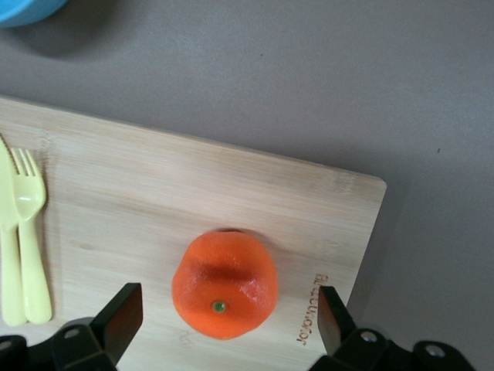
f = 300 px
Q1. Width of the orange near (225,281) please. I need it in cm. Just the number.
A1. 7.2

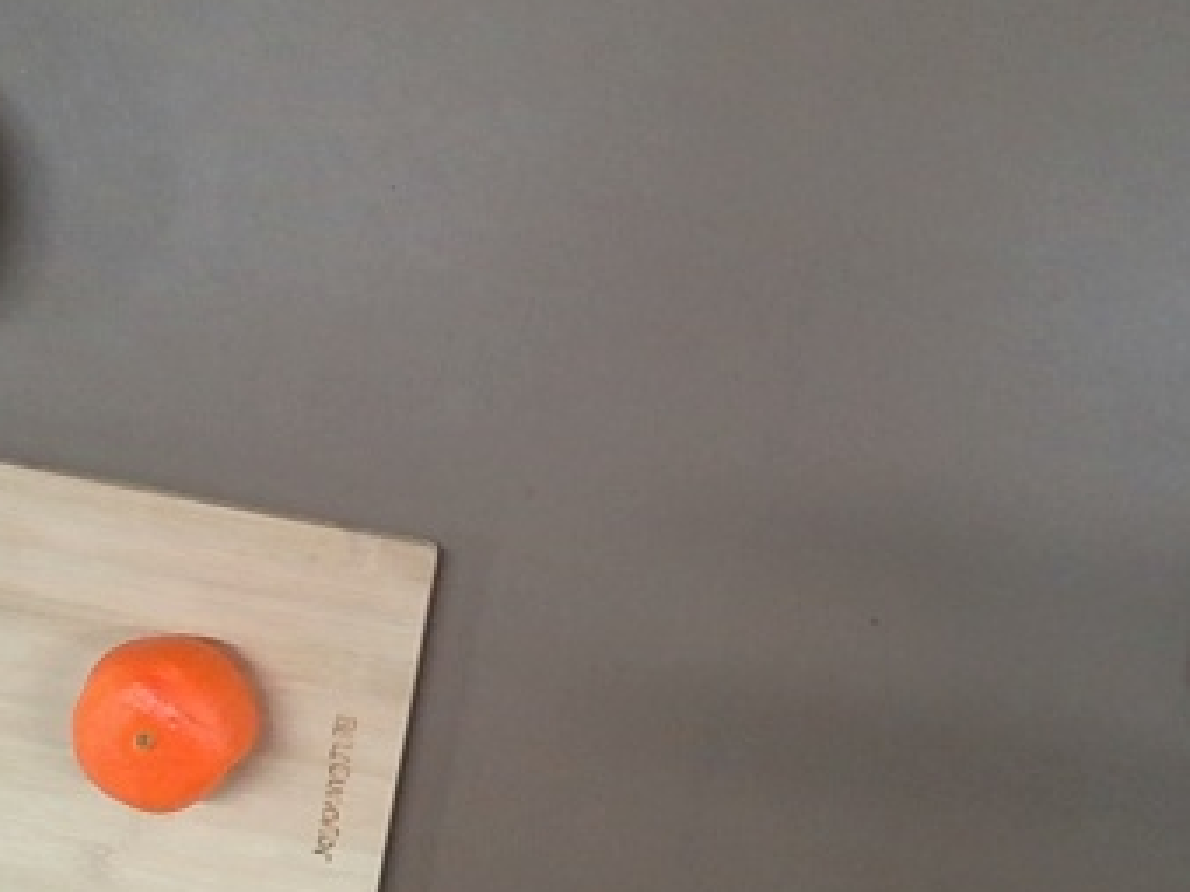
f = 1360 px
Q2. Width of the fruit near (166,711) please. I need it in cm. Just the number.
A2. 7.6

